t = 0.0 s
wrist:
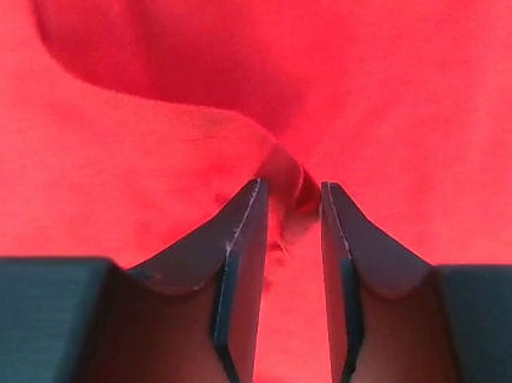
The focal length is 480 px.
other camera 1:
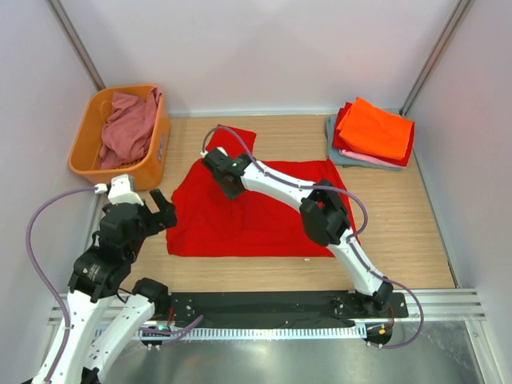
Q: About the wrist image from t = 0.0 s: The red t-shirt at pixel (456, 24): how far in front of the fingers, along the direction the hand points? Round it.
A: 6 cm forward.
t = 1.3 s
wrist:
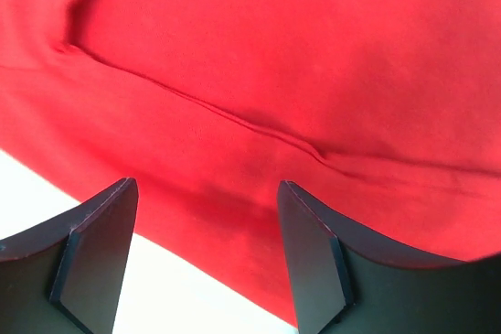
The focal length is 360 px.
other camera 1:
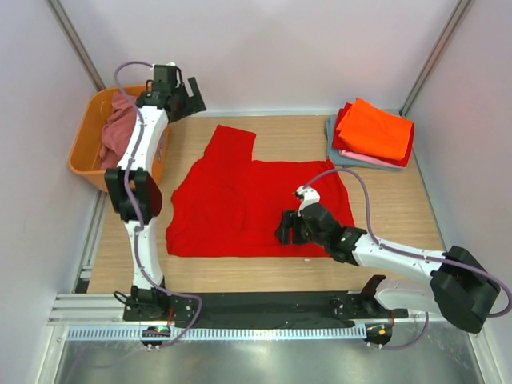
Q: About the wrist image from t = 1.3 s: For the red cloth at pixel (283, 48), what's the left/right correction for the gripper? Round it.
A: Roughly 4 cm right.
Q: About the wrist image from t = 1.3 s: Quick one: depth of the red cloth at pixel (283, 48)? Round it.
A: About 18 cm from the camera.
